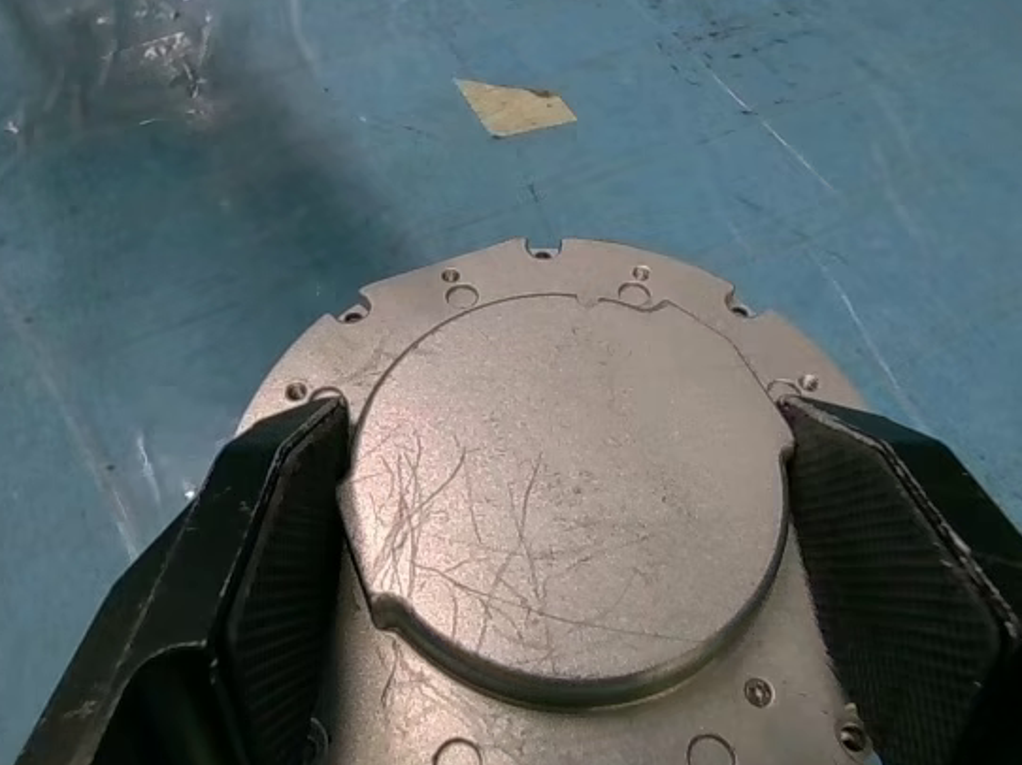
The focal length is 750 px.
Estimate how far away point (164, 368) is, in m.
0.152
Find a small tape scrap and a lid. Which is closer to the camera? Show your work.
Small tape scrap: pixel (517, 106), depth: about 20.0 cm
Lid: pixel (570, 490), depth: about 8.9 cm
Compare the depths: 8.9 < 20.0
Closer: lid
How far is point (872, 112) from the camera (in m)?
0.195
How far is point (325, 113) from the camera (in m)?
0.200
